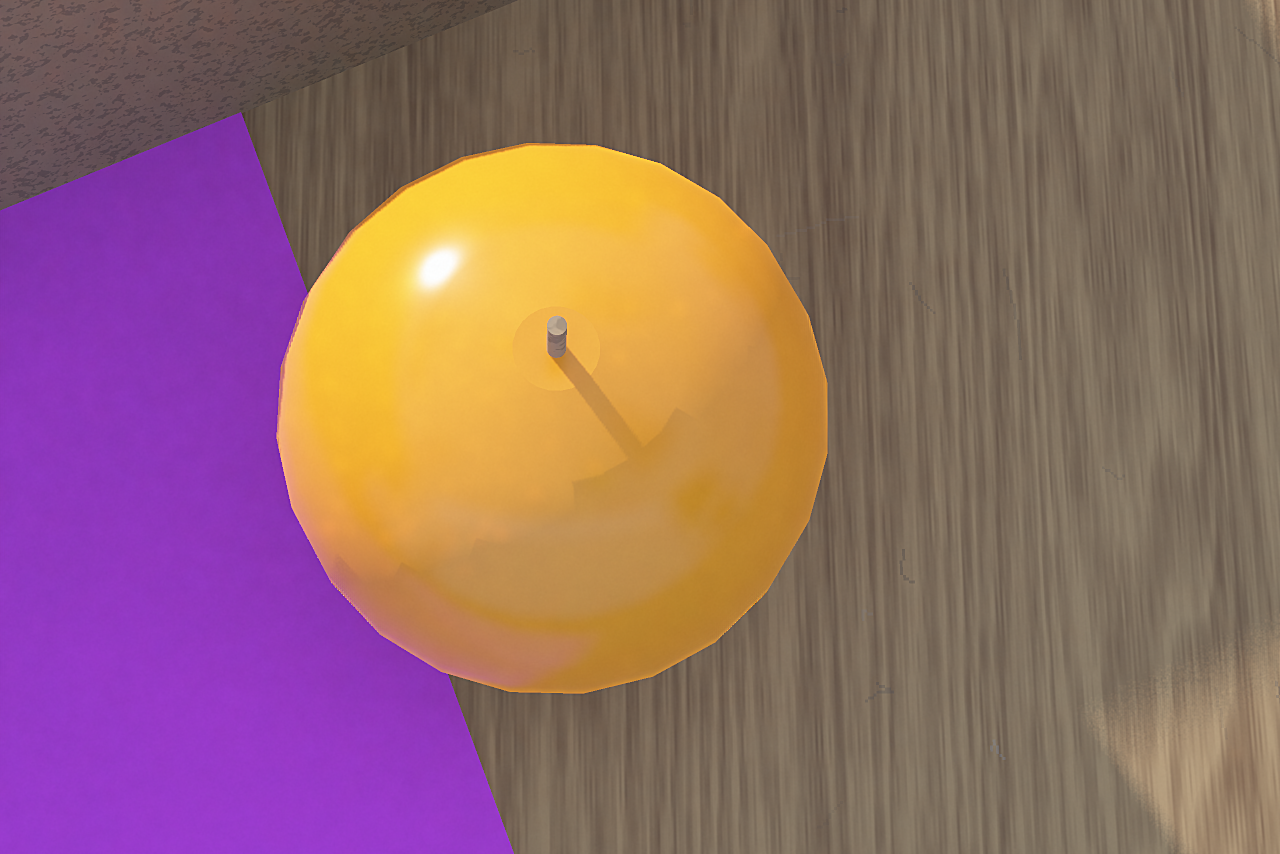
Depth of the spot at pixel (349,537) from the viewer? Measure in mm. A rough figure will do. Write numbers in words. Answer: Two hundred ninety-seven millimetres.
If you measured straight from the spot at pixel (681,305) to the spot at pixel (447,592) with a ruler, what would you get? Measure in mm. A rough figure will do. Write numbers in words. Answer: Forty-eight millimetres.
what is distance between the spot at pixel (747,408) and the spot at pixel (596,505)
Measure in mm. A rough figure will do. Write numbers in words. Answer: Twenty-four millimetres.
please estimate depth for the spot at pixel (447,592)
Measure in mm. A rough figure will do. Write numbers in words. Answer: Two hundred ninety-two millimetres.
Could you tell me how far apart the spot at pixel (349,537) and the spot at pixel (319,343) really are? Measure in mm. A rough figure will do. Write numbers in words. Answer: Twenty-six millimetres.
